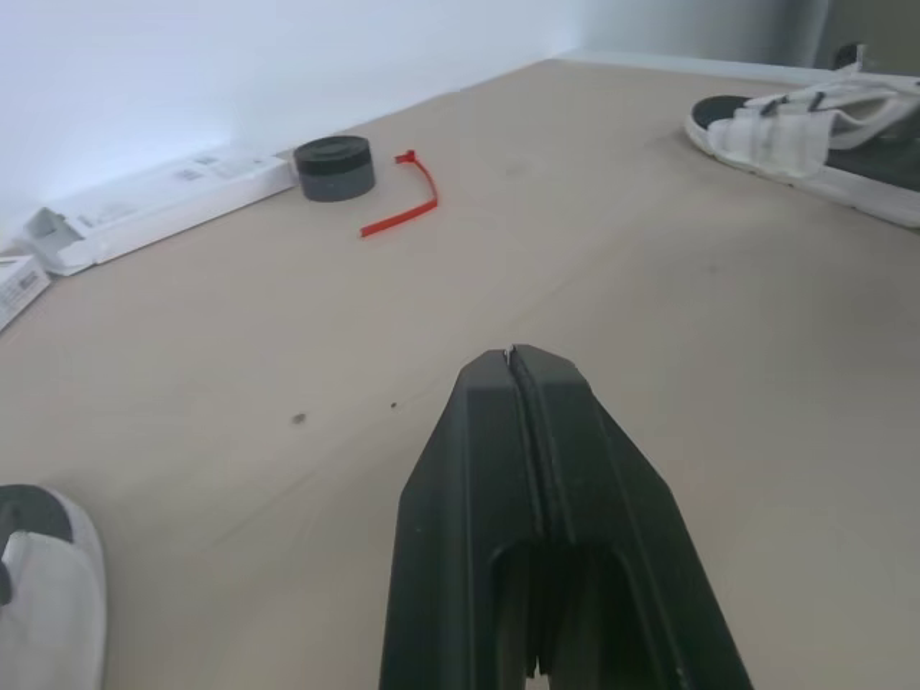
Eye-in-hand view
How wide should I open the fingers to get around the white woven strap near (784, 143)?
Options: 10.7 centimetres | 6.6 centimetres | 4.0 centimetres
Answer: 4.0 centimetres
What's the camera depth reading for the black insole near (880, 164)?
Options: 36.5 centimetres | 70.1 centimetres
Answer: 36.5 centimetres
How long is the white woven strap near (784, 143), as best you can tell?
Options: 3.8 centimetres | 5.7 centimetres | 8.6 centimetres | 12.9 centimetres
Answer: 8.6 centimetres
how far away is the white woven strap near (784, 143) from the black insole near (880, 164)
Options: 6.0 centimetres | 2.8 centimetres | 13.2 centimetres | 1.3 centimetres
Answer: 6.0 centimetres
